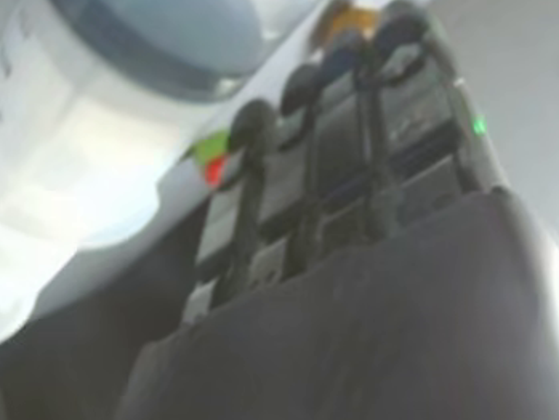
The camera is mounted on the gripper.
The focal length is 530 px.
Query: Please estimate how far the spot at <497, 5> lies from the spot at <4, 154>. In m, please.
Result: 0.55 m
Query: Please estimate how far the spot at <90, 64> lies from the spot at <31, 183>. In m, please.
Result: 0.05 m
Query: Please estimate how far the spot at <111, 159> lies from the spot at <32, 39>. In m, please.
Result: 0.04 m
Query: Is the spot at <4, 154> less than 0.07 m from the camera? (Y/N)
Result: N
